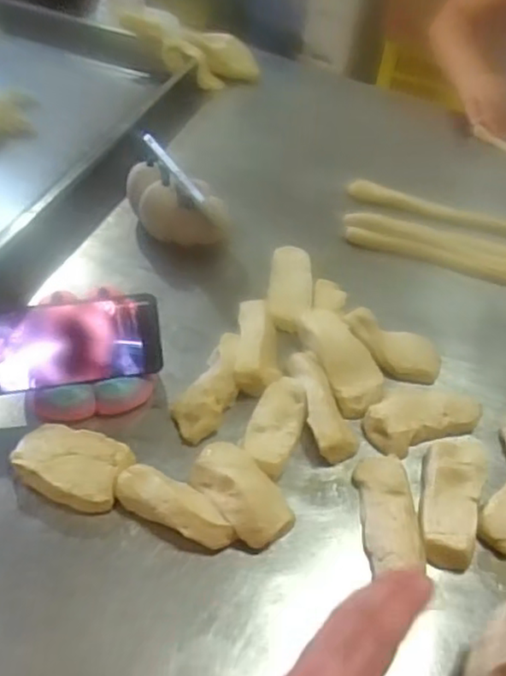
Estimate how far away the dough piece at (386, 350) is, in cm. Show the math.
Edge pixels: (342, 319), (440, 367)
Real size ≈ 12.0 cm
Size in the image = √((440 - 342)² + (367 - 319)²) = 109 px
Focal length ≈ 650 px
Depth = focal length × real size / size in the image = 650 × 12.0 / 109 = 71.6 cm
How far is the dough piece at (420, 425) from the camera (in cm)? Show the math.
Edge pixels: (367, 441), (477, 401)
Real size ≈ 11.9 cm
Size in the image = √((477 - 367)² + (441 - 401)²) = 117 px
Depth = focal length × real size / size in the image = 650 × 11.9 / 117 = 66.1 cm
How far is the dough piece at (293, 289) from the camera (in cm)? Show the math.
Edge pixels: (294, 246), (287, 332)
Real size ≈ 10.3 cm
Size in the image = √((294 - 287)² + (332 - 246)²) = 86 px
Depth = focal length × real size / size in the image = 650 × 10.3 / 86 = 77.8 cm
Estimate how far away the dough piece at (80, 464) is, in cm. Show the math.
Edge pixels: (9, 456), (114, 503)
Real size ≈ 10.1 cm
Size in the image = √((114 - 9)² + (503 - 456)²) = 115 px
Depth = focal length × real size / size in the image = 650 × 10.1 / 115 = 57.1 cm
